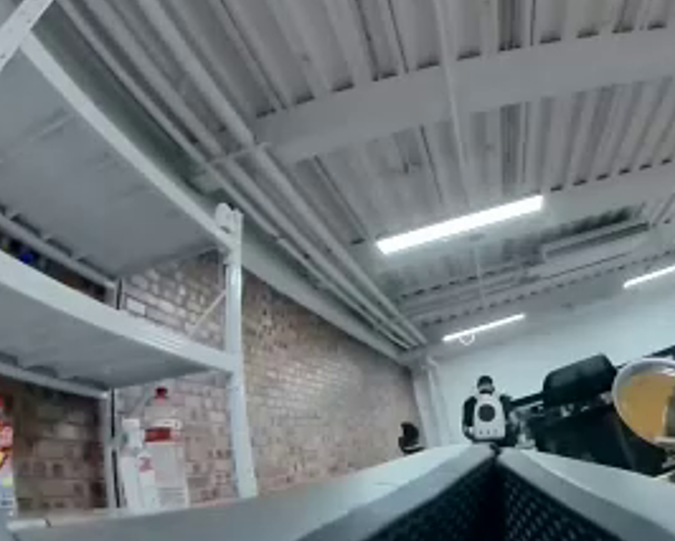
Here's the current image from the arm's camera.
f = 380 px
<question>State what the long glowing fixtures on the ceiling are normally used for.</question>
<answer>Lighting the room</answer>
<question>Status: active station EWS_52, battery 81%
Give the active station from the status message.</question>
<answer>EWS_52</answer>
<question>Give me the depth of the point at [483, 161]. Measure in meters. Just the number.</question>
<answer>2.64</answer>
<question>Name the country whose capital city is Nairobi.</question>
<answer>Nairobi is the capital city of Kenya.</answer>
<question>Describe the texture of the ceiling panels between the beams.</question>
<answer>Ridged, with parallel grooves</answer>
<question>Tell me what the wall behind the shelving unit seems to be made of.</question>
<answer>It seems to be made of bricks.</answer>
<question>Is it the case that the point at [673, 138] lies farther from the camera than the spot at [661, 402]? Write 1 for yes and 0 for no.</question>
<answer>1</answer>
